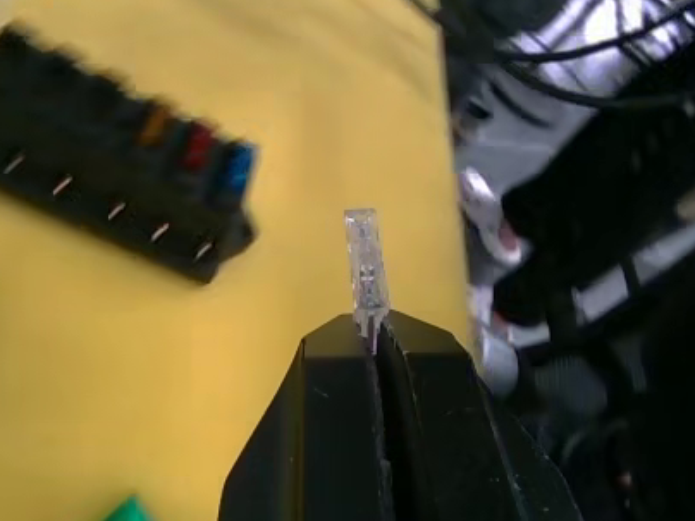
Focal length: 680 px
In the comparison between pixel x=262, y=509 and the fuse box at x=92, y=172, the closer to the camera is pixel x=262, y=509.
